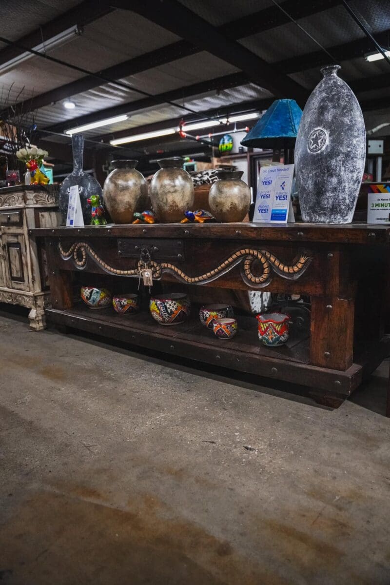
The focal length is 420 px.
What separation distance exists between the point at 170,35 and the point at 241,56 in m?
0.88

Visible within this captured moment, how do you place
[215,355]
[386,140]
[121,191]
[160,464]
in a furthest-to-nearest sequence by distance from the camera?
[386,140] > [121,191] > [215,355] > [160,464]

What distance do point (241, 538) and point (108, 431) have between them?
26.6 inches

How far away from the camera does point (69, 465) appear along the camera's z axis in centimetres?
131

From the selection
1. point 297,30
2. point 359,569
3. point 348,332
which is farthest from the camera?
point 297,30

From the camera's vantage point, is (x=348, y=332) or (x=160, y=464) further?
(x=348, y=332)

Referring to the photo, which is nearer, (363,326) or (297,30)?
(363,326)

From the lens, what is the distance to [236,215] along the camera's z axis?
2.06 meters

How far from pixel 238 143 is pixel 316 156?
7844 millimetres

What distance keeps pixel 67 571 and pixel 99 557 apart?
73 mm

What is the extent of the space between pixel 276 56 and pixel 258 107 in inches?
75.8

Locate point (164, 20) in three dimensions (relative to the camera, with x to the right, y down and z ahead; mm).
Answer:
(-292, -2605, 3996)

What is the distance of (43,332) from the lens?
2848mm

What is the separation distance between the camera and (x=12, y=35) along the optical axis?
4.77 meters

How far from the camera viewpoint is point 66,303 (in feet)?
8.91

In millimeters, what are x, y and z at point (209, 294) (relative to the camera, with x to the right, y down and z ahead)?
(89, 15, 2488)

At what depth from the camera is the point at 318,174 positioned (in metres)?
1.65

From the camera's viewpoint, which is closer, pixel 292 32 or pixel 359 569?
pixel 359 569

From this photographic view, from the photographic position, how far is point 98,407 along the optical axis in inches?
67.2

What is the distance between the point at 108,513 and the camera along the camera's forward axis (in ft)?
3.58

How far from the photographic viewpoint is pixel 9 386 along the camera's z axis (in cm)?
195

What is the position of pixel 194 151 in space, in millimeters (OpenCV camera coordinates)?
(-7, -4102, 12148)

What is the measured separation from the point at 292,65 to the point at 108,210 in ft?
15.0
